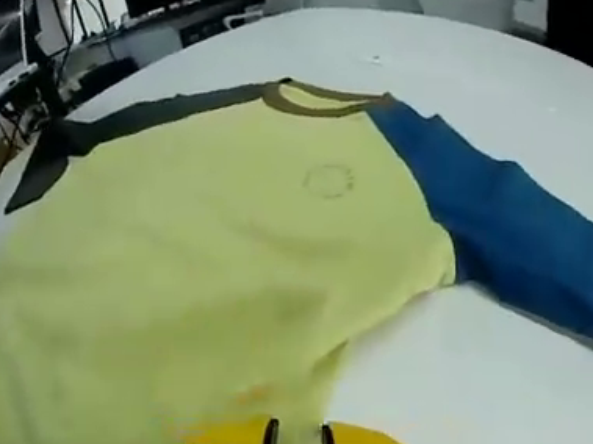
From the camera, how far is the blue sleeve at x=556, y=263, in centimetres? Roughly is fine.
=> 14
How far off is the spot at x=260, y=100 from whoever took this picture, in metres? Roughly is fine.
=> 0.33
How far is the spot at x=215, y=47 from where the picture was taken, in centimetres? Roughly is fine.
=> 61
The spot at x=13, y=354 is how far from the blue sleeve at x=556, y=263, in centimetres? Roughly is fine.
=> 34
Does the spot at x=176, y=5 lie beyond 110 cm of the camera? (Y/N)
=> Y
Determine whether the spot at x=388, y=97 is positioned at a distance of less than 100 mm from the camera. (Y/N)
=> N
